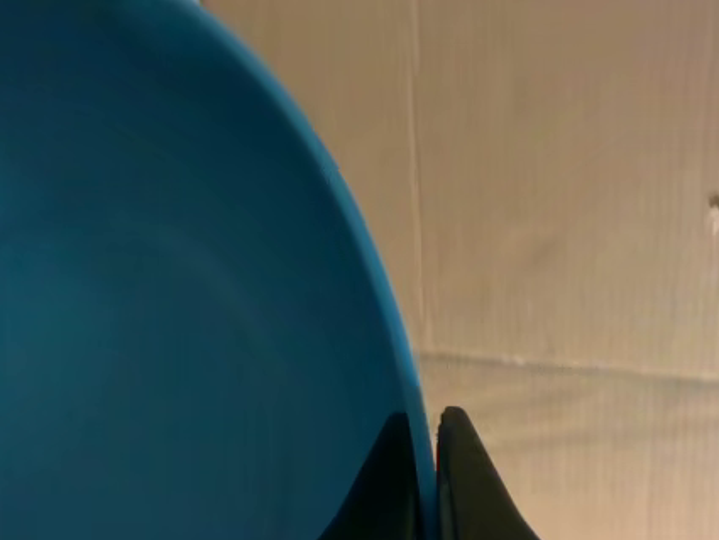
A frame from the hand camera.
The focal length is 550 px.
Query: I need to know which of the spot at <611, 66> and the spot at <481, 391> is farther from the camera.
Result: spot at <481, 391>
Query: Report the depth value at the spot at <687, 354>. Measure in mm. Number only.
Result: 336
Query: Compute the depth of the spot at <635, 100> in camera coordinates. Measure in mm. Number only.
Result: 310
